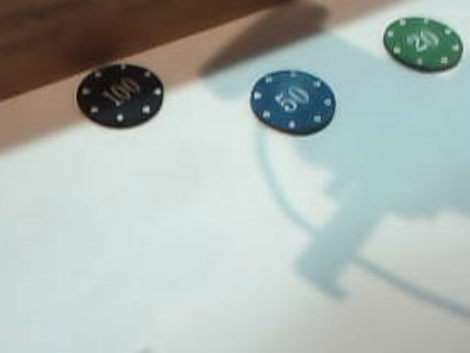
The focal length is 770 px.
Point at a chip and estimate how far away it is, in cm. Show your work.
Position in the image: (292, 100)
Endpoints: (253, 91), (332, 111)
Apparent size = √((332 - 253)² + (111 - 91)²) = 81 px
True size ≈ 3.7 cm
Distance from the camera = focal length × true size / apparent size = 770 × 3.7 / 81 = 35.2 cm
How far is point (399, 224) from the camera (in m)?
0.303
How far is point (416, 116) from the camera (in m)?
0.346
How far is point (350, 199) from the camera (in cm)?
31.1
